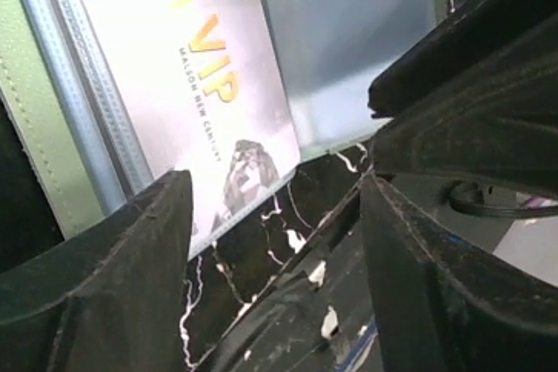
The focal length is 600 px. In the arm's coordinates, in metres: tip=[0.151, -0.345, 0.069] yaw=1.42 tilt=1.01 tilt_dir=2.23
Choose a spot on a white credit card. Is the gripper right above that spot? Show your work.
White credit card: at (172, 3)
Spot straight below the gripper: (178, 160)
Offset right in the picture ≈ -0.002 m
Offset up in the picture ≈ 0.044 m
Picture right, in the arm's axes = (cos(yaw), sin(yaw)) = (cos(1.42), sin(1.42)) = (0.150, 0.989)
Picture up, in the arm's axes = (-sin(yaw), cos(yaw)) = (-0.989, 0.150)
Move = offset right × picture right + offset up × picture up = -0.002 × (0.150, 0.989) + 0.044 × (-0.989, 0.150) = (-0.044, 0.005) m
New position = tip + move = (0.151, -0.345) + (-0.044, 0.005) = (0.107, -0.340) m
Length of the move = √((-0.044)² + 0.005²) = 0.044 m
Lined up (within 0.02 m)? 0.044 ≥ 0.02, so no
